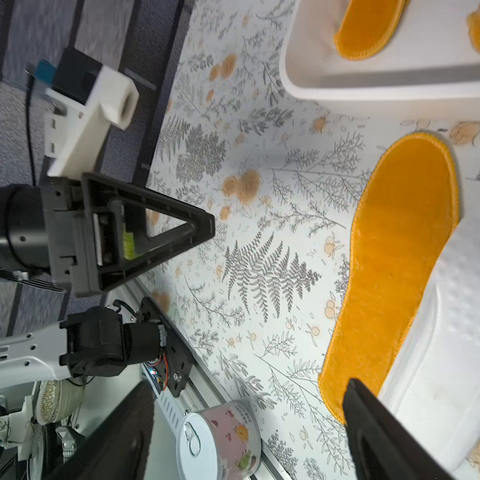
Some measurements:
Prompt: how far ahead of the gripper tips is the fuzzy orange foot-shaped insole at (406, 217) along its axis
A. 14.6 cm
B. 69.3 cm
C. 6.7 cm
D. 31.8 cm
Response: A. 14.6 cm

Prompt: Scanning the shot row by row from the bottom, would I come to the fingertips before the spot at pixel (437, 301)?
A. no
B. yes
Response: B. yes

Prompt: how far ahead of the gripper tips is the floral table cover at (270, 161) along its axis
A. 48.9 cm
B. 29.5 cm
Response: B. 29.5 cm

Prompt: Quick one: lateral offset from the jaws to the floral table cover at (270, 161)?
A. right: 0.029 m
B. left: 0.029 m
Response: A. right: 0.029 m

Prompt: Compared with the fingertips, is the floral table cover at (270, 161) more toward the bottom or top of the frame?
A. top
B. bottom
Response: A. top

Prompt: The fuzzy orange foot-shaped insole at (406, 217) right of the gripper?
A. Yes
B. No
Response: A. Yes

